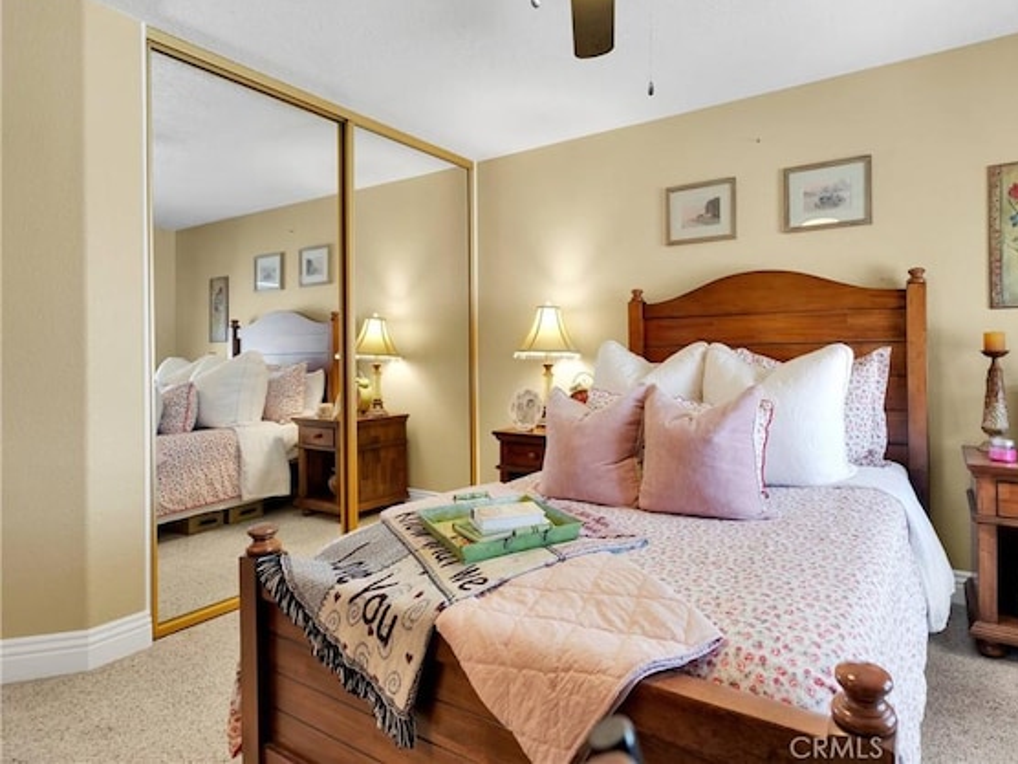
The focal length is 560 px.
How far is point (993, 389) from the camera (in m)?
2.318
